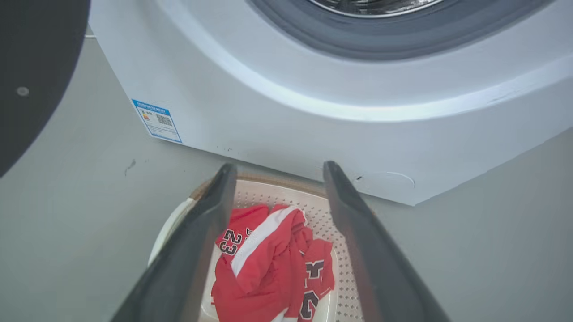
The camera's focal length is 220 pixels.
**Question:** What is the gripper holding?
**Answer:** Nothing; it looks empty.

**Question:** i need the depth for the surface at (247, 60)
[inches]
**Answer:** 11.4

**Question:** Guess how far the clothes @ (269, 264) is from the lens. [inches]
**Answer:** 12.9

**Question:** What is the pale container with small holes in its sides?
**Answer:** A laundry basket.

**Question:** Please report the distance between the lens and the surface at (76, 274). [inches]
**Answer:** 14.1

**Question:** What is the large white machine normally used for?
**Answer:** It is normally used for washing clothes.

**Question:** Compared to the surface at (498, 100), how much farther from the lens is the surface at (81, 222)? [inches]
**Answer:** 6.3

